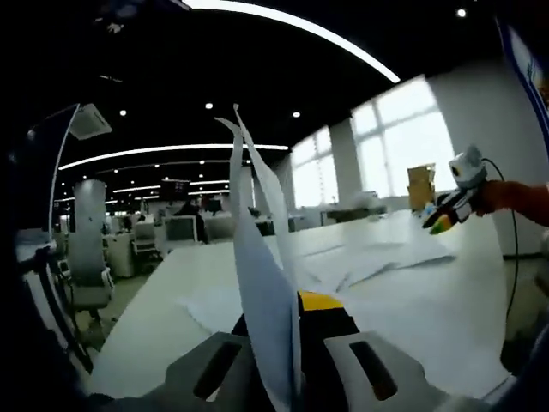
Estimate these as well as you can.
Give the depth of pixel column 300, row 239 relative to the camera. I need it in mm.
Roughly 904 mm.
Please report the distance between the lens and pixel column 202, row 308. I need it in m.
Roughly 0.256 m.
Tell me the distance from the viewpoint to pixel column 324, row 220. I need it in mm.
3473 mm, roughly.
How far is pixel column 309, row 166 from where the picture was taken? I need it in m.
Its depth is about 4.458 m.
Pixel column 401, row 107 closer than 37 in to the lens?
nope
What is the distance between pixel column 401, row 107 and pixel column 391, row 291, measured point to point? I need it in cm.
About 297.0 cm.
